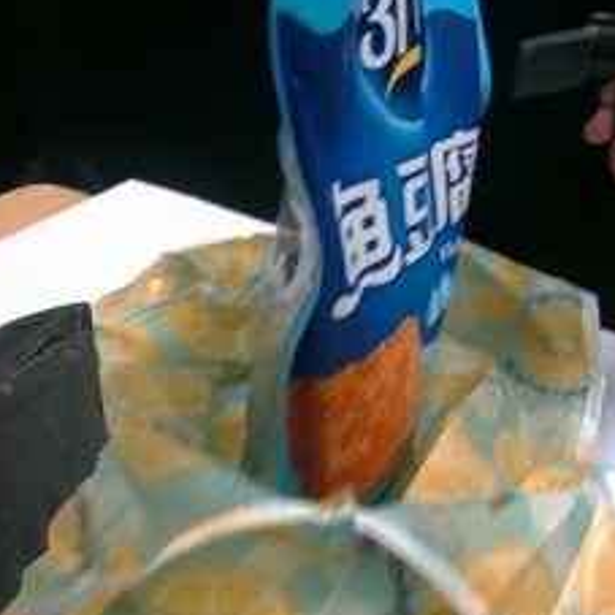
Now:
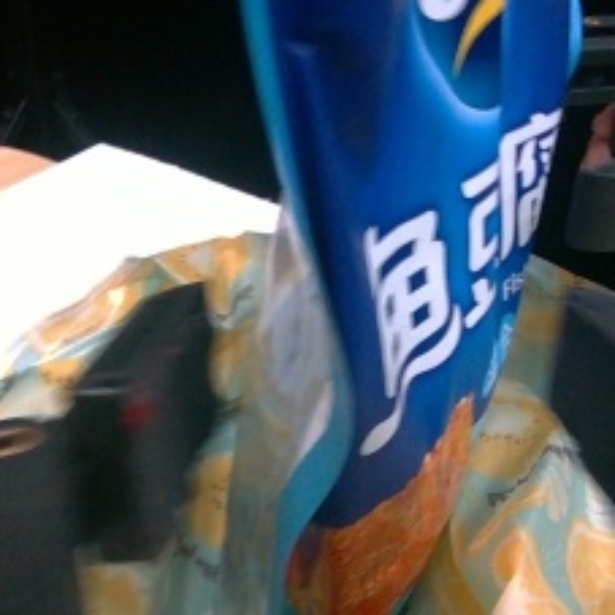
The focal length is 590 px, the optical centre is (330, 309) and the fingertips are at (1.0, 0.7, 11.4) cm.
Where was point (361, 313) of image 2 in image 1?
[330, 228]
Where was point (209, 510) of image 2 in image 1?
[230, 444]
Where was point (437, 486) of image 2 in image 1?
[392, 377]
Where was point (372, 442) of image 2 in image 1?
[338, 311]
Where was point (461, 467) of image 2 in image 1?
[416, 383]
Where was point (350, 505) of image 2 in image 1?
[327, 358]
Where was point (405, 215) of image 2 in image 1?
[358, 178]
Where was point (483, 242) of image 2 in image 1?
[415, 207]
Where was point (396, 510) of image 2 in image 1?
[361, 379]
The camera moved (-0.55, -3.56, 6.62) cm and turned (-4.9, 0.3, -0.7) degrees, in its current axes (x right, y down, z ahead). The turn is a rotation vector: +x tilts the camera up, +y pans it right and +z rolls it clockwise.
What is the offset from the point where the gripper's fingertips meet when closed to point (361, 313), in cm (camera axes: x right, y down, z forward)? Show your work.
Same point in image 1: (330, 228)
Lens distortion: small
Without the rotation = (330, 228) rotated by (4.9, -0.3, 0.7) degrees = (328, 176)
Parallax in y = 176 - 313 = -137 px
Pixels from centre = 176 - 309 = -133 px
Depth = (focal length × move down - pixels from centre × move ahead) / parallax = (590 × (-3.56) - (-133) × 6.62) / (-137) = (-2100.4 - (-880.46)) / (-137) = -1219.94 / (-137) = 8.9 cm
Right of the camera = (x - centre x) × depth / focal length = (361 - 330) × 8.9 / 590 = 0.5 cm
Down from the camera = (y - centre y) × depth / focal length = (313 - 309) × 8.9 / 590 = 0.1 cm
Offset = (right, down, depth) - fingertips = (0.5, 0.1, 8.9) - (1.0, 0.7, 11.4) = (-0.5, -0.6, -2.5) cm
Would the fingertips close on that exact spot? maybe
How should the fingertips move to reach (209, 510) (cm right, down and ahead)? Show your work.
Same point in image 1: (230, 444)
Lens distortion: small
Without the rotation = (230, 444) rotated by (4.9, -0.3, 0.7) degrees = (227, 391)
Parallax in y = 391 - 510 = -119 px
Pixels from centre = 391 - 309 = 82 px
Depth = (focal length × move down - pixels from centre × move ahead) / parallax = (590 × (-3.56) - 82 × 6.62) / (-119) = (-2100.4 - 542.84) / (-119) = -2643.24 / (-119) = 22.2 cm
Right of the camera = (x - centre x) × depth / focal length = (209 - 330) × 22.2 / 590 = -4.6 cm
Down from the camera = (y - centre y) × depth / focal length = (510 - 309) × 22.2 / 590 = 7.6 cm
Offset = (right, down, depth) - fingertips = (-4.6, 7.6, 22.2) - (1.0, 0.7, 11.4) = (-5.6, 6.9, 10.8) cm
Would the fingertips close on that exact spot? no
